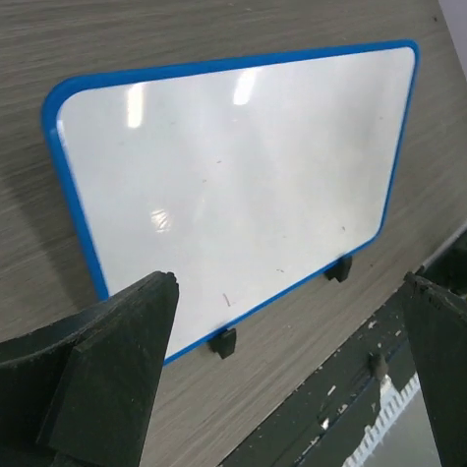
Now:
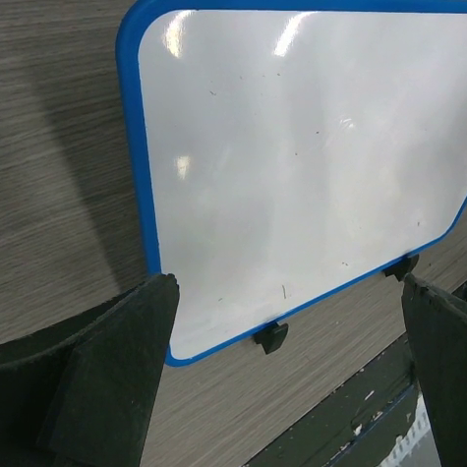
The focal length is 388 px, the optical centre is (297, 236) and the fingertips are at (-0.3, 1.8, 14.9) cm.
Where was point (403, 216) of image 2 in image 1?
[327, 225]
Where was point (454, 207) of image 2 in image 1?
[376, 212]
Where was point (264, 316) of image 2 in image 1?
[214, 323]
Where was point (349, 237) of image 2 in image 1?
[279, 247]
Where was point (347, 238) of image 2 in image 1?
[275, 248]
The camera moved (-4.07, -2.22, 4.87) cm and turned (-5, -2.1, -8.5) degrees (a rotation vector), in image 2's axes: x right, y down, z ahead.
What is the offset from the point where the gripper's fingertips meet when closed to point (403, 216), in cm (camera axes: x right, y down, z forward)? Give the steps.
Match in image 1: (327, 225)
Lens distortion: small
With the camera's turn undone = (327, 225) rotated by (5, 2.1, 8.5) degrees = (345, 197)
Parallax in x = 345 − 403 = -58 px
Pixels from centre = 345 − 297 = 48 px
Depth = (focal length × move right − pixels from centre × move ahead) / parallax = (388 × (-4.07) − 48 × 4.87) / (-58) = (-1579.16 − 233.76) / (-58) = -1812.92 / (-58) = 31.3 cm
Right of the camera = (x − centre x) × depth / focal length = (403 − 297) × 31.3 / 388 = 8.6 cm
Down from the camera = (y − centre y) × depth / focal length = (216 − 236) × 31.3 / 388 = -1.6 cm
From the fingertips = (right, down, depth) − fingertips = (8.6, -1.6, 31.3) − (-0.3, 1.8, 14.9) = (8.9, -3.4, 16.4) cm
Would the fingertips close on that exact spot? no
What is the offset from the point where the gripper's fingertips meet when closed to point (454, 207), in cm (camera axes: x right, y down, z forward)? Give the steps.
Match in image 1: (376, 212)
Lens distortion: small
With the camera's turn undone = (376, 212) rotated by (5, 2.1, 8.5) degrees = (397, 191)
Parallax in x = 397 − 454 = -57 px
Pixels from centre = 397 − 297 = 100 px
Depth = (focal length × move right − pixels from centre × move ahead) / parallax = (388 × (-4.07) − 100 × 4.87) / (-57) = (-1579.16 − 487) / (-57) = -2066.16 / (-57) = 36.2 cm
Right of the camera = (x − centre x) × depth / focal length = (454 − 297) × 36.2 / 388 = 14.6 cm
Down from the camera = (y − centre y) × depth / focal length = (207 − 236) × 36.2 / 388 = -2.7 cm
From the fingertips = (right, down, depth) − fingertips = (14.6, -2.7, 36.2) − (-0.3, 1.8, 14.9) = (14.9, -4.5, 21.3) cm
Would the fingertips close on that exact spot? no
